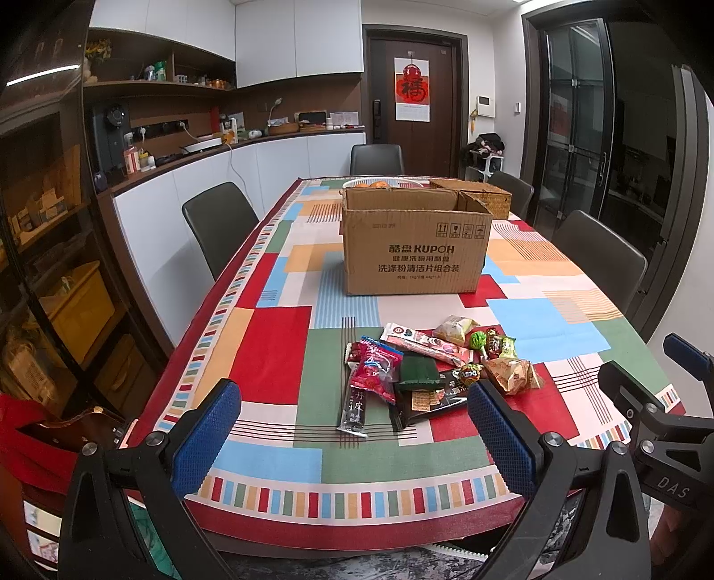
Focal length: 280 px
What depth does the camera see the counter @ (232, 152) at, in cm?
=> Approx. 146.5 centimetres
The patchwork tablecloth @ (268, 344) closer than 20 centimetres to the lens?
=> No
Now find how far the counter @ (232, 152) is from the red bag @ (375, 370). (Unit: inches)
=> Approx. 70.0 inches
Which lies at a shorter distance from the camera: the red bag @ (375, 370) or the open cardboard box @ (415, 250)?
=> The red bag
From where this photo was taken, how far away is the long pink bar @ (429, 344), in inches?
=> Approx. 13.5 inches
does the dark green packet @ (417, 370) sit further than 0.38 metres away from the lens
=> No
